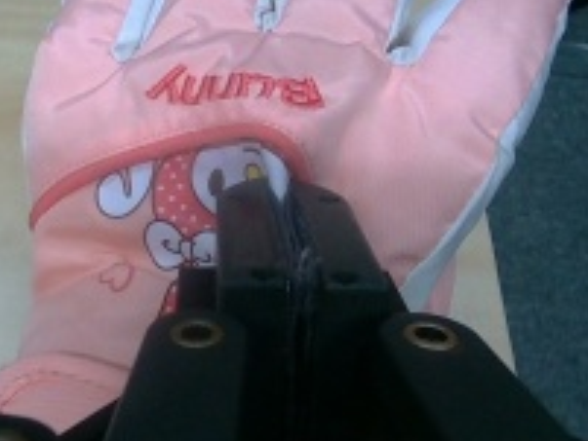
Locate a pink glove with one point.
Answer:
(282, 77)

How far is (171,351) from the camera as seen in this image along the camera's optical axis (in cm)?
6.8

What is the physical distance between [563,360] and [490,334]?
2.516ft

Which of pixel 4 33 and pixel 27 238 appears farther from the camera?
pixel 4 33

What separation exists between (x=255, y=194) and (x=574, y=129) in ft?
3.907

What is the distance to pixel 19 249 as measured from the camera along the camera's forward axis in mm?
232

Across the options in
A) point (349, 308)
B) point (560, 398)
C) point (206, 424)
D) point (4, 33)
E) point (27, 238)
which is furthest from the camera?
point (560, 398)

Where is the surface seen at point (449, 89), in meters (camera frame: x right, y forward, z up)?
(0.032, 0.140, 0.028)

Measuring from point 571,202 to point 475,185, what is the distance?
1.044 m

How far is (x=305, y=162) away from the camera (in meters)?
0.125

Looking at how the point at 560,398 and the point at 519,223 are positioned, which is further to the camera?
the point at 519,223

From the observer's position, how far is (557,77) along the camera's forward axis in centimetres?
125.1

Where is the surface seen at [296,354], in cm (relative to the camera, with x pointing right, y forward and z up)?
(0.0, 8.3, -1.7)

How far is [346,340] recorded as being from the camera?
0.261 feet

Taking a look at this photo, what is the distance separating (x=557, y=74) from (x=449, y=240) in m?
1.246

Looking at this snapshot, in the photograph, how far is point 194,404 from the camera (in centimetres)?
6.1

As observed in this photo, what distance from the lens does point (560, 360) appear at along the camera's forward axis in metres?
0.939

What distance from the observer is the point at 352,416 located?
0.082m
